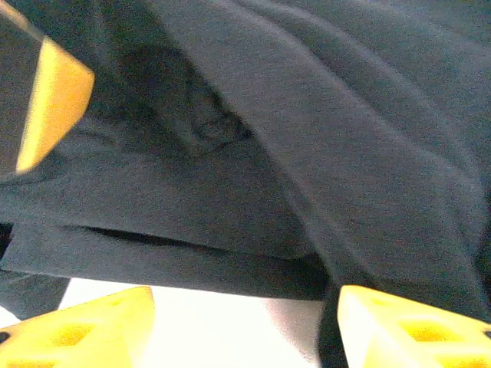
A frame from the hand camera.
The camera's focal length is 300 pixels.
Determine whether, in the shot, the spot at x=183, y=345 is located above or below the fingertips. In the shot, the spot at x=183, y=345 is below the fingertips.
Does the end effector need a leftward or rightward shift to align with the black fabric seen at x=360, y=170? Right for the black fabric seen at x=360, y=170.
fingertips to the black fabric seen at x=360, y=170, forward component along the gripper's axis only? 2.2 centimeters or so.
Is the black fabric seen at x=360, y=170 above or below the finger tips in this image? The black fabric seen at x=360, y=170 appears above the finger tips in the image.
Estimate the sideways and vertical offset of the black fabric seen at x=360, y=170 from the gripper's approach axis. Shift 3.7 centimeters to the right and 3.5 centimeters up.
